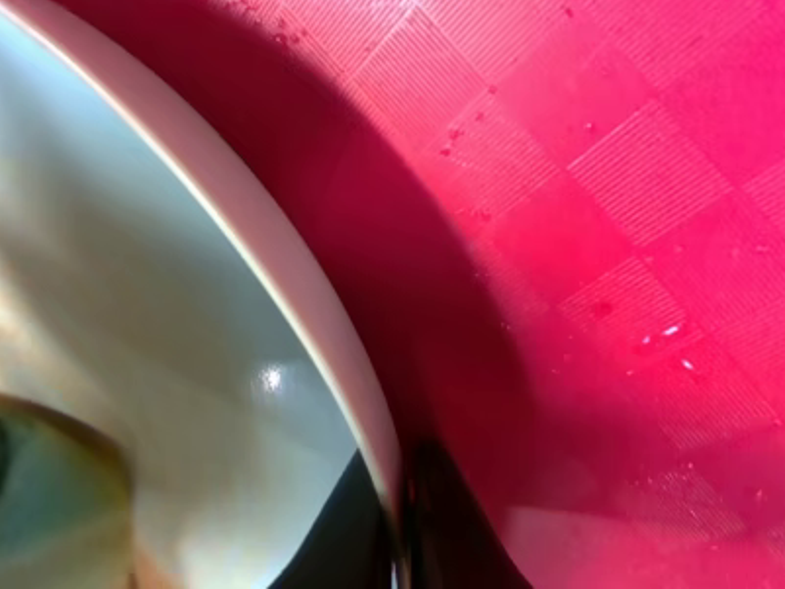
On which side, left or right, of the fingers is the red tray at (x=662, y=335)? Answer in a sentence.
The answer is right.
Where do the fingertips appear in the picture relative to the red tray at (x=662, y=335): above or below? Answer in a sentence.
In the picture, the fingertips are below the red tray at (x=662, y=335).
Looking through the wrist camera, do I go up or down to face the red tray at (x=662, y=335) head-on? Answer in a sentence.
Move up in the image.
